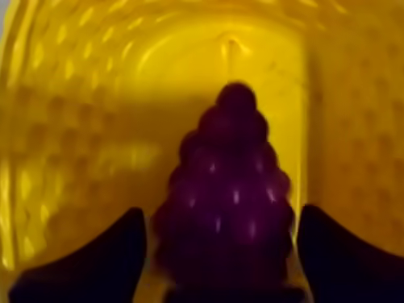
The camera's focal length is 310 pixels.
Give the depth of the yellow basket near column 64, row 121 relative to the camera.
About 6.0 in
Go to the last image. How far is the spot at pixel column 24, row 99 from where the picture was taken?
About 4.8 in
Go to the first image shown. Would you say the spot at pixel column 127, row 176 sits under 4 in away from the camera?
No
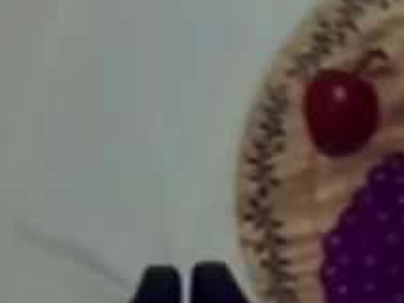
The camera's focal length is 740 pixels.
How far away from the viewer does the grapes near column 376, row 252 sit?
About 16.5 in
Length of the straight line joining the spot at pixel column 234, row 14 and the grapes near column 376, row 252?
About 9.6 in
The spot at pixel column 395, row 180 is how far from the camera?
About 17.6 in
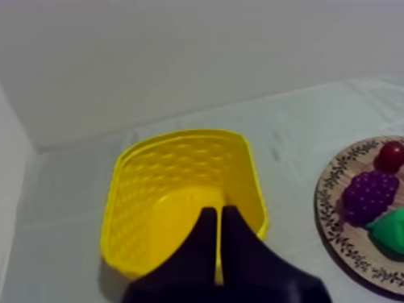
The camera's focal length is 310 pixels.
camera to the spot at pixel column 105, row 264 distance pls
About 17.3 in
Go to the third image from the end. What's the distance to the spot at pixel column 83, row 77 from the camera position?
About 6.5 in
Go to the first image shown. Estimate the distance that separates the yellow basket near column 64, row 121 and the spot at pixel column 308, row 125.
About 5.8 in
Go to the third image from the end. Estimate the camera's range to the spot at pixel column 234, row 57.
About 8.0 in
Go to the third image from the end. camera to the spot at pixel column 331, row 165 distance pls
About 7.2 in
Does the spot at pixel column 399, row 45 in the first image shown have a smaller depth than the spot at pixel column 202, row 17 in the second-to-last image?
Yes
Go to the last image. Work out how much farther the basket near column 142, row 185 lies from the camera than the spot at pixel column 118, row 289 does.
About 3.0 in
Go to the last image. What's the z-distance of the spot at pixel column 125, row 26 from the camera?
About 22.7 in
